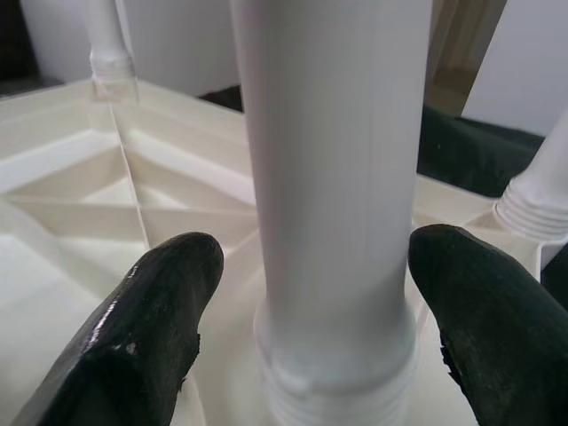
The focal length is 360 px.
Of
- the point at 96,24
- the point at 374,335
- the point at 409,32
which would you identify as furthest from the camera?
the point at 96,24

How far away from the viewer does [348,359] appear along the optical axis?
0.09m

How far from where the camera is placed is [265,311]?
100mm

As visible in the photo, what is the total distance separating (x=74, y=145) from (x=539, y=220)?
1.384 feet

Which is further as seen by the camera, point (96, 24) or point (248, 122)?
point (96, 24)

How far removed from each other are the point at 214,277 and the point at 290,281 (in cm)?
1.9

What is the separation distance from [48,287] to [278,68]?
0.744 feet

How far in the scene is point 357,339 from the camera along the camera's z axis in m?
0.09

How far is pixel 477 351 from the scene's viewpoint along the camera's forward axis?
2.73 inches

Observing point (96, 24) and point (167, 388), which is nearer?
point (167, 388)

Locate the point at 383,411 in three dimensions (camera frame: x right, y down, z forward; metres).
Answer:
(0.026, 0.052, 0.091)

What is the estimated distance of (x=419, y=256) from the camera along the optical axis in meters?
0.08

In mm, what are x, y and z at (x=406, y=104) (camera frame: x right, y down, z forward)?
(24, -20, 70)

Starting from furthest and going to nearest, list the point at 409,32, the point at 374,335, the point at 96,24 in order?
the point at 96,24 > the point at 374,335 > the point at 409,32

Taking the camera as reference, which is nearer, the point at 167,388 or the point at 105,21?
the point at 167,388

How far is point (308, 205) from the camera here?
74mm

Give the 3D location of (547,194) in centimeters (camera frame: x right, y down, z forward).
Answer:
(17.0, -0.8, 22.8)

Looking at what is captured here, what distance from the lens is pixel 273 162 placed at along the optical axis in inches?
2.91

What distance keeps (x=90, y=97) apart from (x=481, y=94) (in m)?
0.49

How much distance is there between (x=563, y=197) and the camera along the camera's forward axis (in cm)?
22.2

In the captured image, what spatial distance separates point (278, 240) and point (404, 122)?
0.123 feet

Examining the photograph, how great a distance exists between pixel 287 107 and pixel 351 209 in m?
0.03

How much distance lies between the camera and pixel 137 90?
43.6cm
